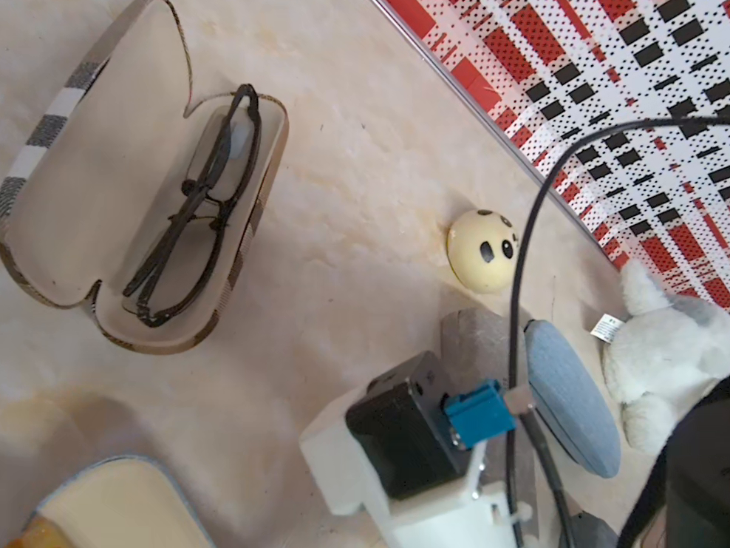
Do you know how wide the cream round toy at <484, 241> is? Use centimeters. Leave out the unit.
5.6
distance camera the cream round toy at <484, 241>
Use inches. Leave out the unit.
15.9
